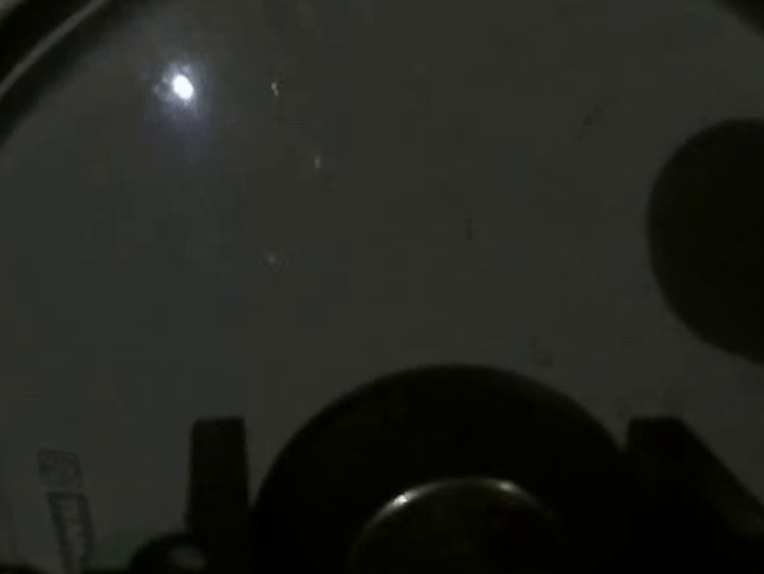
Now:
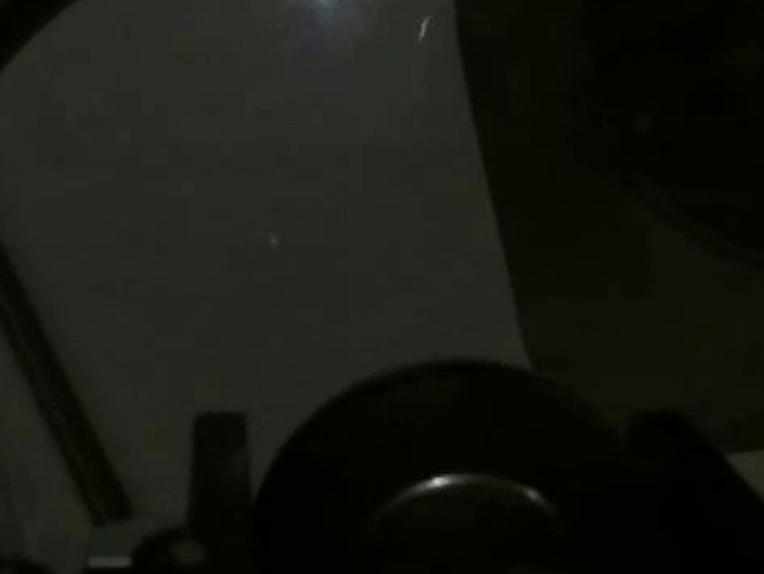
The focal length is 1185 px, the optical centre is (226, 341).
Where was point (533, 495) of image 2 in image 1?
moved
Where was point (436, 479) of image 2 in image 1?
moved
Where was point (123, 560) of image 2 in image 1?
on the gripper
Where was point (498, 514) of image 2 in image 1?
moved
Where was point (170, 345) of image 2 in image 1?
out of view
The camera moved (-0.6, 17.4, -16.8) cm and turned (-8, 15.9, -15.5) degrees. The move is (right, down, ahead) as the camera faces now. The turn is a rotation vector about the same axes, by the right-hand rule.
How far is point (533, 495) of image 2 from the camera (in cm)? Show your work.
In image 1: it moved, so can't triangulate
Depth ≈ 14.9 cm
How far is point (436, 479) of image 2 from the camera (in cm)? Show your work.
In image 1: it moved, so can't triangulate
Depth ≈ 14.9 cm
